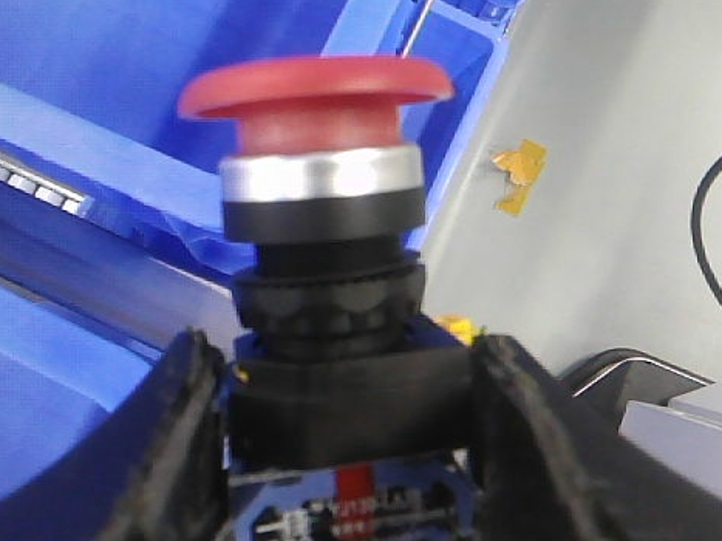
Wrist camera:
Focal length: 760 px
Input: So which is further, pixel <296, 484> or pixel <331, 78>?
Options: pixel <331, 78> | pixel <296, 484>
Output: pixel <331, 78>
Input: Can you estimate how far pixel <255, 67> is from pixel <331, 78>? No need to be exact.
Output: 1 cm
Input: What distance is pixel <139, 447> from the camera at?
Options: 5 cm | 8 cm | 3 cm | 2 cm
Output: 8 cm
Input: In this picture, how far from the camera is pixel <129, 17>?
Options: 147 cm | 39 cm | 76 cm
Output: 39 cm
